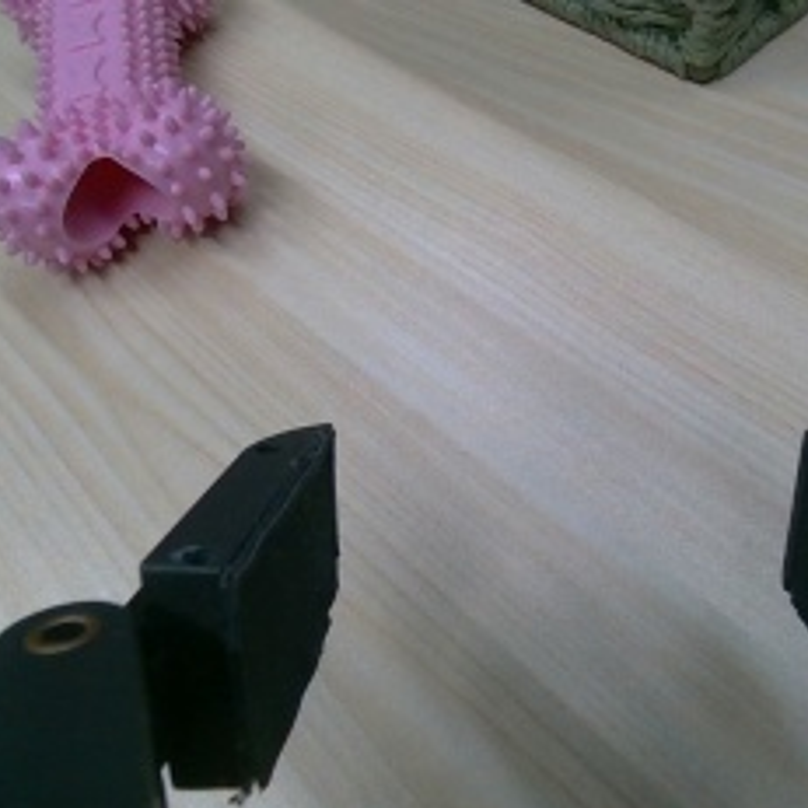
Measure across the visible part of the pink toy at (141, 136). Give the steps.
Actual size ≈ 4.7 cm
Edge pixels: (12, 136), (236, 136)
Size in the image = 236 - 12 = 224 px
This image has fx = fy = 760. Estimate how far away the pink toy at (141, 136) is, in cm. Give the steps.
Distance from the camera = focal length * actual size / size in the image = 760 * 4.7 / 224 = 15.9 cm
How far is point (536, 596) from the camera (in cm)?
13.0
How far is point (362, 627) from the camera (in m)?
0.130
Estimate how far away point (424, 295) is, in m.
0.166
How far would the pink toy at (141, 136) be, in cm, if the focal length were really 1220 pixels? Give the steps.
Distance from the camera = focal length * actual size / size in the image = 1220 * 4.7 / 224 = 25.6 cm
